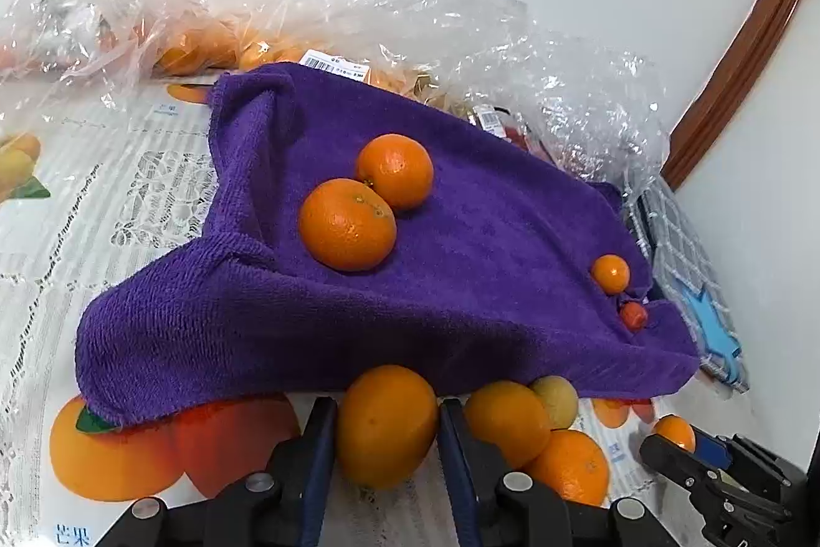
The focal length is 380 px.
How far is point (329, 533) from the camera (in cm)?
10.2
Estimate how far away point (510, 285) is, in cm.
21.5
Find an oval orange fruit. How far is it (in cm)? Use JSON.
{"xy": [391, 164], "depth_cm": 17.9}
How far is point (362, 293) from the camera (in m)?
0.117
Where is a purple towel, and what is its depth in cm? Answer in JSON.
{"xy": [485, 291], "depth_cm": 20.1}
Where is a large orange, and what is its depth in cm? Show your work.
Position in the image: (346, 223)
Edges: (311, 191), (381, 261)
Size in the image = sqrt((381 - 311)^2 + (261 - 191)^2) = 99 px
Real size ≈ 4.1 cm
Depth = focal length * real size / size in the image = 380 * 4.1 / 99 = 15.7 cm
